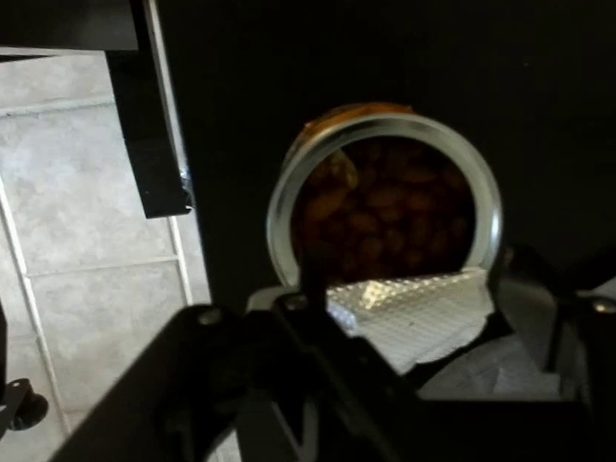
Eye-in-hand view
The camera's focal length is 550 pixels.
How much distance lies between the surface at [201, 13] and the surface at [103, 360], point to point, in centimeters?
115.5

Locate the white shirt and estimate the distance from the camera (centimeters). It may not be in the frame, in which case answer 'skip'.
skip

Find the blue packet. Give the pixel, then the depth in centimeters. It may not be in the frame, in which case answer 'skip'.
skip

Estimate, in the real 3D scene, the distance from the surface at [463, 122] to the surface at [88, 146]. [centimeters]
96.7

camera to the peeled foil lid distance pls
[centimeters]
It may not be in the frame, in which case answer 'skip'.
21.0

